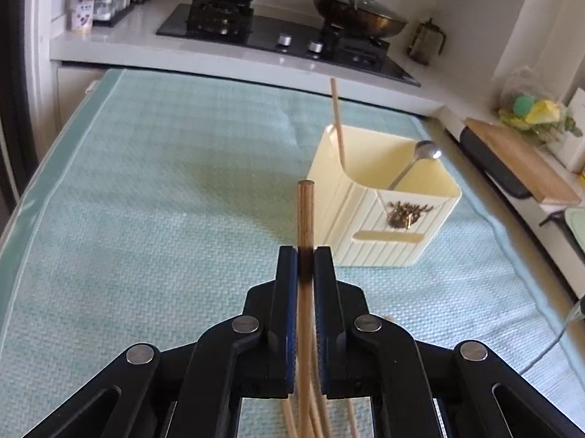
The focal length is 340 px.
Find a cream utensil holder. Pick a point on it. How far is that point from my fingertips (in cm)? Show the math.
Where the fingertips would meet: pixel (301, 258), depth ≈ 13.1 cm
Cream utensil holder: pixel (367, 224), depth ≈ 36.6 cm
Forward = object depth − fingertip depth = 36.6 − 13.1 = 23.5 cm
Right of the fingertips ≈ 7.2 cm
Down from the fingertips ≈ 2.5 cm
Straight-line distance = √(forward² + right² + down²) = √(23.5² + 7.2² + 2.5²) = 24.7 cm
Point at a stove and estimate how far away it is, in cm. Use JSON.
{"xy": [207, 20], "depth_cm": 85.7}
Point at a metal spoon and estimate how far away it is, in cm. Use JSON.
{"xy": [425, 149], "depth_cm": 45.1}
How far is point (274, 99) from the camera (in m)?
0.729
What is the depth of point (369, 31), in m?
0.942
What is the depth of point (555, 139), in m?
0.896
